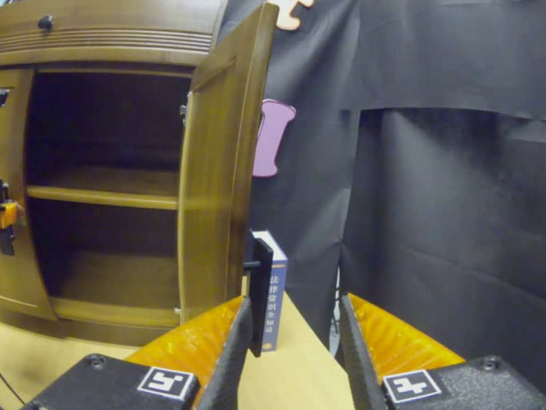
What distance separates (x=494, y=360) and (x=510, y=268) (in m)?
0.567

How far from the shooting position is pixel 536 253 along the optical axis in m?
0.384

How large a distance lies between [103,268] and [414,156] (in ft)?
3.003

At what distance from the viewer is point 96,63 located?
32.4cm

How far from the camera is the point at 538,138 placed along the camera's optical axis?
1.223 feet

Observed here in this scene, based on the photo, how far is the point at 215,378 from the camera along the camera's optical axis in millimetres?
80

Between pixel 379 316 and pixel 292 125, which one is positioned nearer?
pixel 379 316

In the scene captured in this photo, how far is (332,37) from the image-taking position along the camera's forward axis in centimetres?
100.6

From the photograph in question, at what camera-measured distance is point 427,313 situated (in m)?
0.633

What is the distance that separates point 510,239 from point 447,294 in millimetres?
226

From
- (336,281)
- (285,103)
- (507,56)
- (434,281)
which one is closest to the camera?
(507,56)

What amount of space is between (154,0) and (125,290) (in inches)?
26.89

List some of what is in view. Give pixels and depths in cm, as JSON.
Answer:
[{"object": "blue book", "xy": [276, 289], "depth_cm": 54.0}]

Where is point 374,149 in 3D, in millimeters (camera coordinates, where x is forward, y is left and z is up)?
(945, -349, 213)

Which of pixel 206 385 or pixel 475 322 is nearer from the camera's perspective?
pixel 206 385

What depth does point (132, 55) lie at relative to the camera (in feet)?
1.095

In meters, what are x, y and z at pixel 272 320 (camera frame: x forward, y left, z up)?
(0.572, 0.005, -0.275)

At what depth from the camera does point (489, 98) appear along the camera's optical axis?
1.510 feet
